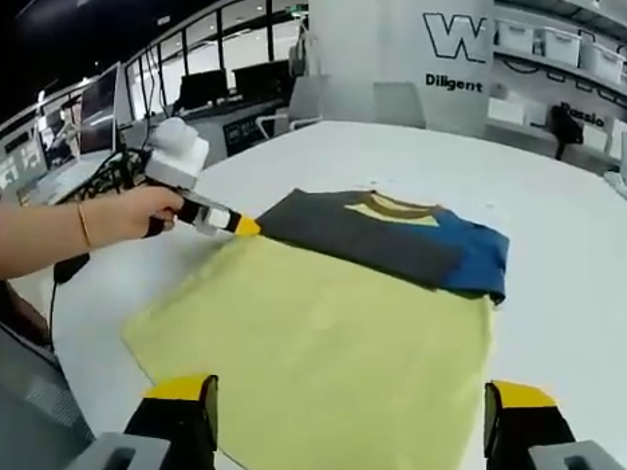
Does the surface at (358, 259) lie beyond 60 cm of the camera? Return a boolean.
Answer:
false
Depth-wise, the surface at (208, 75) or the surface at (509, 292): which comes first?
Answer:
It looks like the surface at (509, 292) is nearer.
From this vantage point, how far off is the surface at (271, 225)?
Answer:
About 42.5 cm from the camera.
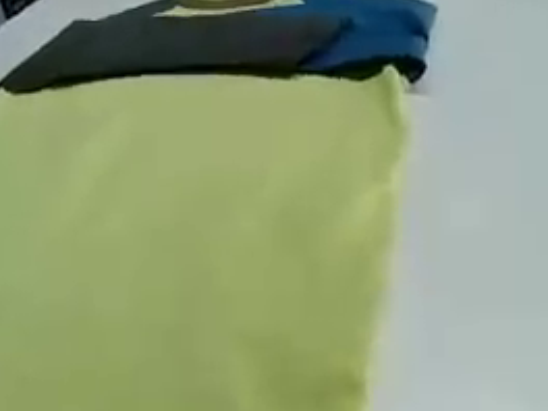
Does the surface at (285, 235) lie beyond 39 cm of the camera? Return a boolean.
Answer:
false
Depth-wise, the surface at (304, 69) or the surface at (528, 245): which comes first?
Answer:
It looks like the surface at (528, 245) is nearer.
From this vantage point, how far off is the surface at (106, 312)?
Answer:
About 16.0 cm from the camera.
